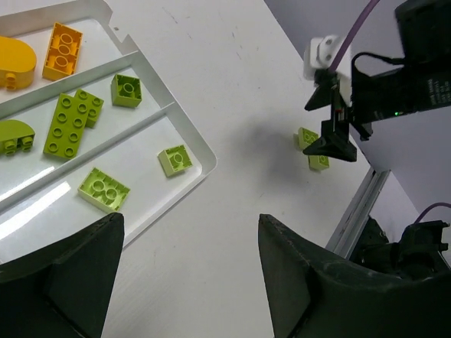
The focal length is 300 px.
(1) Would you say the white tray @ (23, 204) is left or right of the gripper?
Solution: left
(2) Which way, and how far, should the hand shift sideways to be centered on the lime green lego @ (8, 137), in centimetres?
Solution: left 17.7 centimetres
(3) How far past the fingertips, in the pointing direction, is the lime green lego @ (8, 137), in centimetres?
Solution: 13.0 centimetres
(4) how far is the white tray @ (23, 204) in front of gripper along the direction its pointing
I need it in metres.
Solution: 0.092 metres
